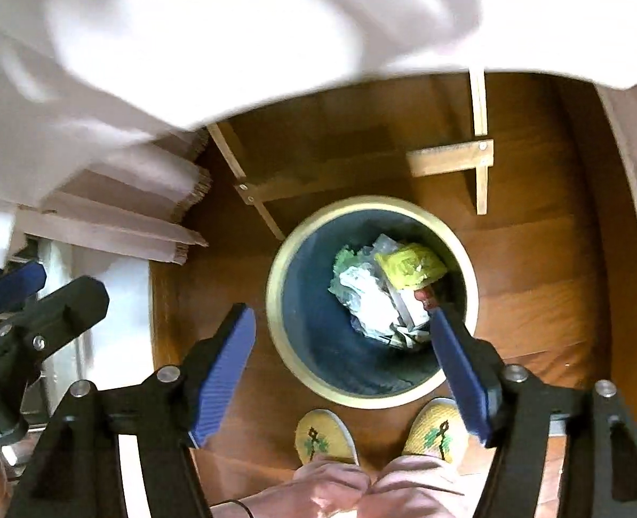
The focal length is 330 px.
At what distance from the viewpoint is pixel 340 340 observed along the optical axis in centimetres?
51.2

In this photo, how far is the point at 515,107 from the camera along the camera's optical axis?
52.4 cm

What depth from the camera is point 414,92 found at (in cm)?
63.6

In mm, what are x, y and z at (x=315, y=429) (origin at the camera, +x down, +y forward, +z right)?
(323, 565, -11)

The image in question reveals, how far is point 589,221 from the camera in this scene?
17.90 inches

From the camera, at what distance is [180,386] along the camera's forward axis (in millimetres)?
83

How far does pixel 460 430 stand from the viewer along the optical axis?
483 mm

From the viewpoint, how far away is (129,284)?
65.3 cm

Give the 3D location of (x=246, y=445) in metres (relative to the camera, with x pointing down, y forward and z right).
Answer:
(0.435, 0.663, -0.172)

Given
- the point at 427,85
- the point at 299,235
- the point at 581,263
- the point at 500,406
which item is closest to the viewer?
the point at 500,406

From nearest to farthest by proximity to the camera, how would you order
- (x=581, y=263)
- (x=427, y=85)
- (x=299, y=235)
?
(x=299, y=235) → (x=581, y=263) → (x=427, y=85)

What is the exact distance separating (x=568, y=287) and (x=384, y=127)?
19.63 inches

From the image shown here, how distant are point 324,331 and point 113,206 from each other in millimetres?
455

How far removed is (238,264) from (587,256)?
2.345 feet

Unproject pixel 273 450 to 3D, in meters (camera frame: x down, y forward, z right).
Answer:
(0.428, 0.638, -0.105)

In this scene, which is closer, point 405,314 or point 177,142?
point 405,314

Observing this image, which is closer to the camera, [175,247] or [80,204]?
[80,204]

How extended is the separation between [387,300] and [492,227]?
24.3cm

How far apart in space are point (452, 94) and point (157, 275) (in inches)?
31.23

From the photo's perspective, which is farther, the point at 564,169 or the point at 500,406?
the point at 564,169

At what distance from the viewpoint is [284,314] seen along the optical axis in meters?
0.402

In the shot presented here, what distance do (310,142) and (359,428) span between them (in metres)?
0.613

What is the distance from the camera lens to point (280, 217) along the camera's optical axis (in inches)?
26.37
